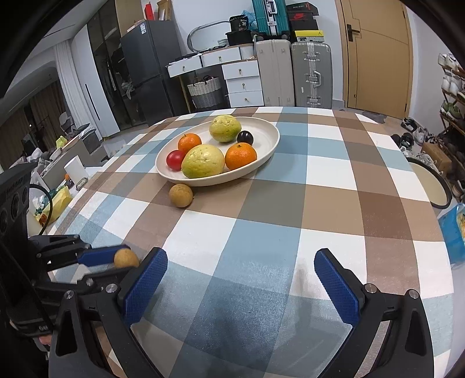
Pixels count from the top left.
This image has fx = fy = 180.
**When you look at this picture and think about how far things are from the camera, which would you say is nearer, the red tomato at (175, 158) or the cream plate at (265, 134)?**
The red tomato is closer to the camera.

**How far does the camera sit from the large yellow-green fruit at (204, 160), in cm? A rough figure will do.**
I'd say 20 centimeters.

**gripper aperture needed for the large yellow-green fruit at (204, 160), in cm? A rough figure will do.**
Close to 5 centimeters.

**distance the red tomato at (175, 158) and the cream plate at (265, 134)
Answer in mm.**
Somewhere around 155 millimeters.

